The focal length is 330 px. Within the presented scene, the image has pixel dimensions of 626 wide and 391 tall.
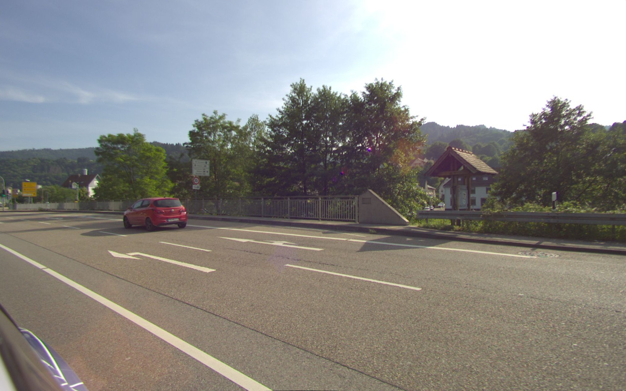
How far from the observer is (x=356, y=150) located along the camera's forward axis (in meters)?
25.5

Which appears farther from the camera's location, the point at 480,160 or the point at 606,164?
the point at 606,164

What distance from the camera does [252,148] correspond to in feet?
102

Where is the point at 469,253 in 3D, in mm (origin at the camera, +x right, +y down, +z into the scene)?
(3979, 1418, 8048)

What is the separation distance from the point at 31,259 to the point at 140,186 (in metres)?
33.6

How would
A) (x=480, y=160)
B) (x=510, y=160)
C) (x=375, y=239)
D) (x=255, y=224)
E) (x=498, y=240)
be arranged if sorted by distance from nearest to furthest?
(x=498, y=240) → (x=375, y=239) → (x=480, y=160) → (x=255, y=224) → (x=510, y=160)

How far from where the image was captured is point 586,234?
9.08 m

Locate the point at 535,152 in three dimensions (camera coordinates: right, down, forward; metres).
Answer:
(15.06, -2.67, 21.59)

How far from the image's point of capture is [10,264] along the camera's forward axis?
7800 millimetres

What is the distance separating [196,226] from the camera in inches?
575

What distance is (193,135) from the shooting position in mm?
33821

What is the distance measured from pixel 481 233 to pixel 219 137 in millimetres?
31401

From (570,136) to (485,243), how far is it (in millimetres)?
16820

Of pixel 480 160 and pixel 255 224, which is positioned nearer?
pixel 480 160

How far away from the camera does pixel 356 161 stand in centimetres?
3007

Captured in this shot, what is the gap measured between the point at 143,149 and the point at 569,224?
143 feet

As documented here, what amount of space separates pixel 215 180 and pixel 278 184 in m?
10.1

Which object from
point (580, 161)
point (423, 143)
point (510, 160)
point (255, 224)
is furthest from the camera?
point (423, 143)

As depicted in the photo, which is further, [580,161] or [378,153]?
[378,153]

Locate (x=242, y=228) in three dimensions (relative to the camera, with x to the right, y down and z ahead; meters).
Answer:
(-3.03, 1.54, 15.01)

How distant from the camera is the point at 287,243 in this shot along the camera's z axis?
32.9ft

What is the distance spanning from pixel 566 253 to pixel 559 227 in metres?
2.64

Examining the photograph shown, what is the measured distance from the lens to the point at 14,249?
10.1 metres
